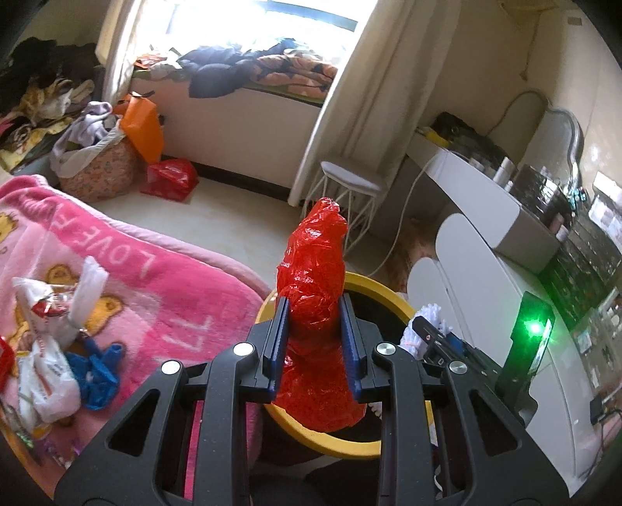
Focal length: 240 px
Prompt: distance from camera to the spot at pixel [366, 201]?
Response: 113 cm

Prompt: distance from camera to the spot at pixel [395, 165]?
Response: 124 cm

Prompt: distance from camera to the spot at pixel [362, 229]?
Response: 121 cm

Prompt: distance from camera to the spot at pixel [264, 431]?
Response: 23 cm

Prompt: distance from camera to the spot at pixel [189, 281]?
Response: 29 cm

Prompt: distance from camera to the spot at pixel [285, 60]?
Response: 102 cm

